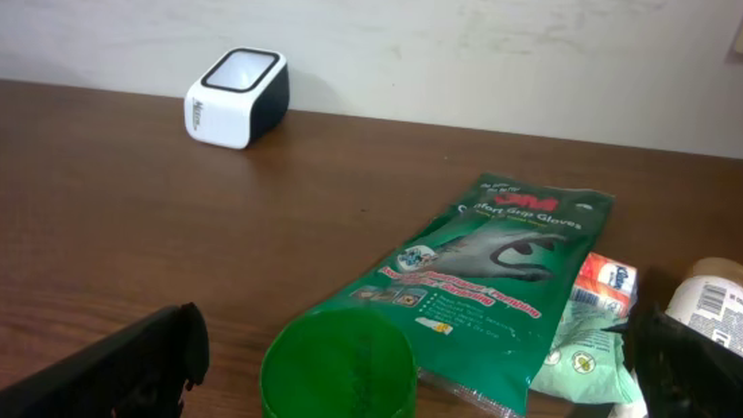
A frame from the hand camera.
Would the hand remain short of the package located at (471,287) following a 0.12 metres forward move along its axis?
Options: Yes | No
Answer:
Yes
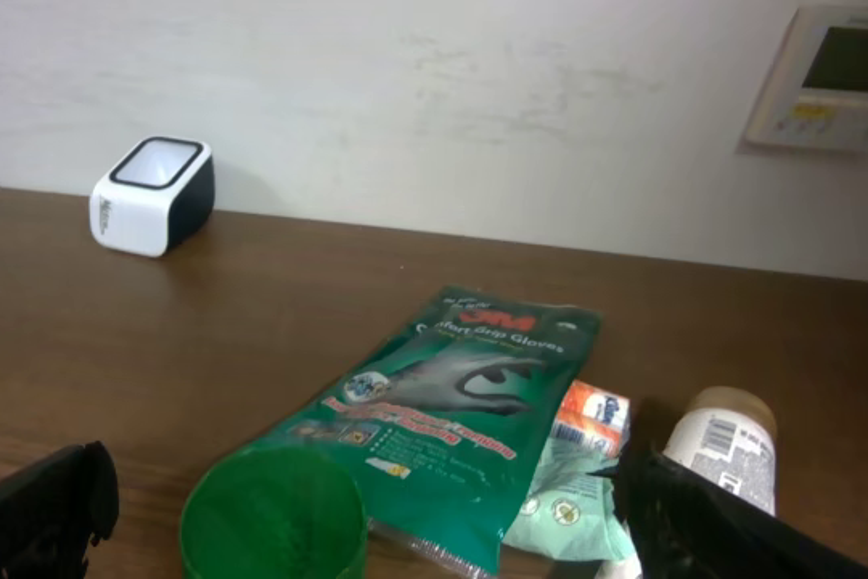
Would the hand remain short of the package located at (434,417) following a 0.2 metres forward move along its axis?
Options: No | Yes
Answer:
No
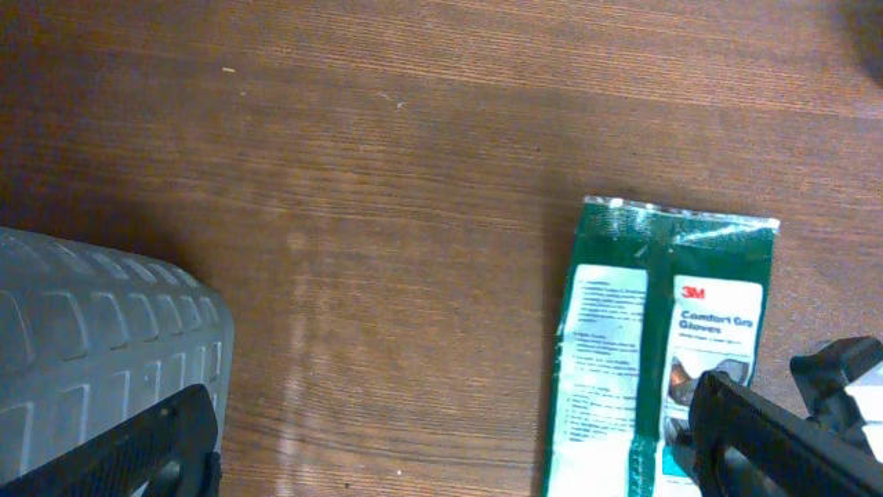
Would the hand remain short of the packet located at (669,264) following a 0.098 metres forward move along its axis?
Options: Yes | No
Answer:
Yes
